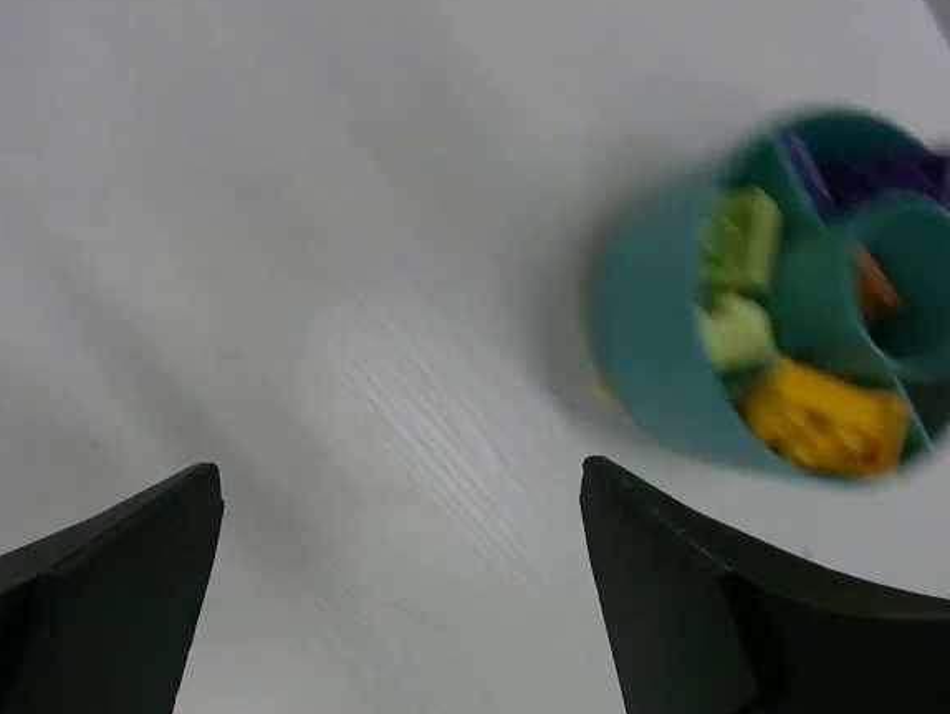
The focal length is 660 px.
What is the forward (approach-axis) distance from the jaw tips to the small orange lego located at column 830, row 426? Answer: About 0.052 m
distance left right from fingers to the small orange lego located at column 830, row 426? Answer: 0.145 m right
